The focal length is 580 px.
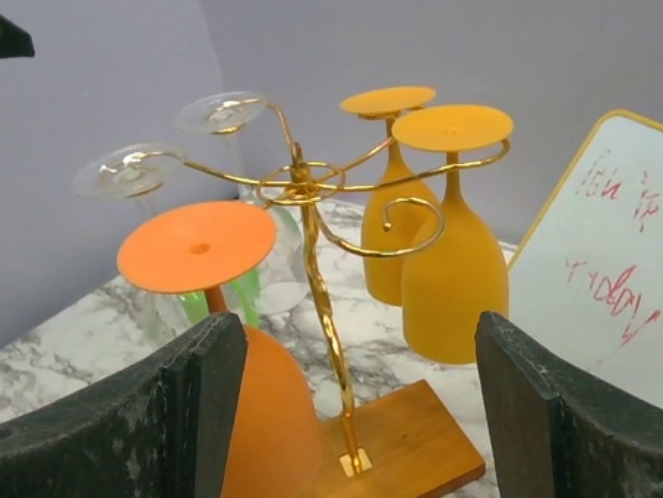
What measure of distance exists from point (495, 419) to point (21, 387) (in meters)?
0.756

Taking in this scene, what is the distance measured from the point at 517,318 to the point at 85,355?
0.548 meters

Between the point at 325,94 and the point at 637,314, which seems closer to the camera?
the point at 637,314

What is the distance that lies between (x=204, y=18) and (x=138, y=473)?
100.5cm

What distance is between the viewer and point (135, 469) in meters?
0.087

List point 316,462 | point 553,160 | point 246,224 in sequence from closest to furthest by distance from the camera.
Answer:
point 246,224 → point 316,462 → point 553,160

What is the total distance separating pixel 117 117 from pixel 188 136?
0.134 meters

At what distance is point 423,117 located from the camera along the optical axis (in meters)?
0.374

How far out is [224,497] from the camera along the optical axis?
33.5cm

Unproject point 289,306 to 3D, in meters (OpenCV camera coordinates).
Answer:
(-0.056, 0.078, 0.781)

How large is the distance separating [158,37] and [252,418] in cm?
78.2

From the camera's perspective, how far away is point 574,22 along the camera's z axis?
0.609 meters

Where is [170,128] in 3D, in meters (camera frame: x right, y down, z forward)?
(-0.267, -0.202, 0.983)

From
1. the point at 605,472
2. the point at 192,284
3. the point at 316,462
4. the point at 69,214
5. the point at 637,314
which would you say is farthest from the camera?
the point at 69,214

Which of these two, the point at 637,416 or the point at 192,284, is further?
the point at 192,284

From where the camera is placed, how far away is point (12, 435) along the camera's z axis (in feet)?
0.250

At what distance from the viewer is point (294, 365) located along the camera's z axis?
13.47 inches

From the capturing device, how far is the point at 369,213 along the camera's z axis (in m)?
0.486

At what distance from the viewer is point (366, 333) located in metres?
0.714

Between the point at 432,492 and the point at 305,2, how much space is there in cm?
67.3

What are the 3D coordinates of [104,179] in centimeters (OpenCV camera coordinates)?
(-13.5, -4.2, 35.5)

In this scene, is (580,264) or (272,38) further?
(272,38)

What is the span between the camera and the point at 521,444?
0.319 ft
